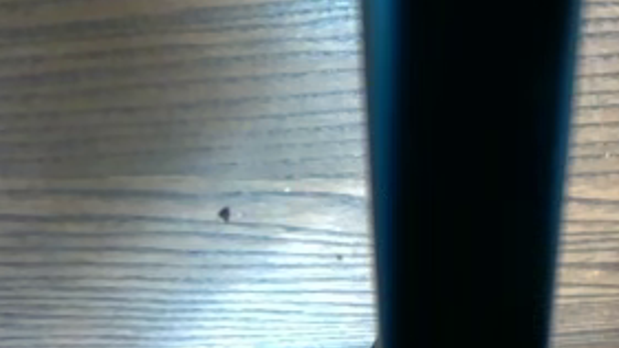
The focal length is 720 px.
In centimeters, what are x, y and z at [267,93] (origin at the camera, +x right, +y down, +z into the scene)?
(-1.4, -2.9, 26.6)

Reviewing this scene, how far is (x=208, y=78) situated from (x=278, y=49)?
0.086 ft

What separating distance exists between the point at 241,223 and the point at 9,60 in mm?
94

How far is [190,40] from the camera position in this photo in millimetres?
257

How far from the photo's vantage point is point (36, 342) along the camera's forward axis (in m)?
0.288

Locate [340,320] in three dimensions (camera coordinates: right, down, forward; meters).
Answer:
(0.014, 0.059, 0.302)

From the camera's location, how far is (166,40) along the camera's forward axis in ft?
0.840

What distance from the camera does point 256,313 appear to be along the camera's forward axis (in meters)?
0.296

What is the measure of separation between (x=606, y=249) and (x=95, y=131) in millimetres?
214

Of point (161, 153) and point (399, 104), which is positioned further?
point (161, 153)

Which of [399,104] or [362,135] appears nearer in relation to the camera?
[399,104]

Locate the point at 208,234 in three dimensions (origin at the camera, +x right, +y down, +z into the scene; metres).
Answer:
(-0.035, 0.022, 0.282)

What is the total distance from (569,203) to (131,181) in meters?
0.173

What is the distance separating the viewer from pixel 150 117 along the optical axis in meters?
0.265

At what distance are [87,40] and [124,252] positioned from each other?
0.077 m

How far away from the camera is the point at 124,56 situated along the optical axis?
256 millimetres

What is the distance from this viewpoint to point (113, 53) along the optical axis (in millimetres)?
256

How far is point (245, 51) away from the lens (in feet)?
0.854

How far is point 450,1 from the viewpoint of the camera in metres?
0.043

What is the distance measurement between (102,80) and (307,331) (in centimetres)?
12.5
